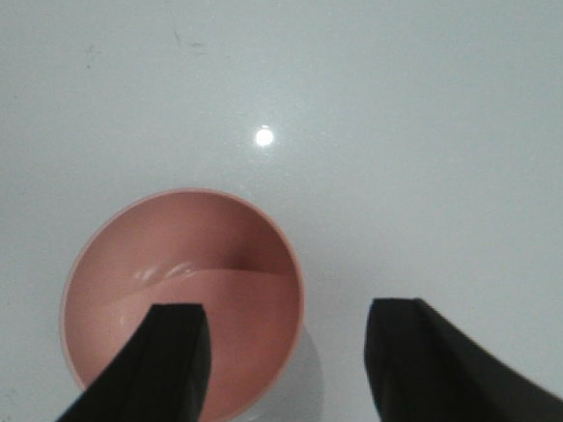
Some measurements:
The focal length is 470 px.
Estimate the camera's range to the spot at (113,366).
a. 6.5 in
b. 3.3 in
b. 3.3 in
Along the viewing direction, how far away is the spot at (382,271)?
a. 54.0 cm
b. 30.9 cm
b. 30.9 cm
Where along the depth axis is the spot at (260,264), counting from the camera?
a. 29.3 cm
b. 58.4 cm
a. 29.3 cm
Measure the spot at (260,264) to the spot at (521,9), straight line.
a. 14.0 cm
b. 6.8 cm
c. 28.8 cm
c. 28.8 cm
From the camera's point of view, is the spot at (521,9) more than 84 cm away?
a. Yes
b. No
b. No
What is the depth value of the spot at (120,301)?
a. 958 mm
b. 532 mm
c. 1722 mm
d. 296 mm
d. 296 mm
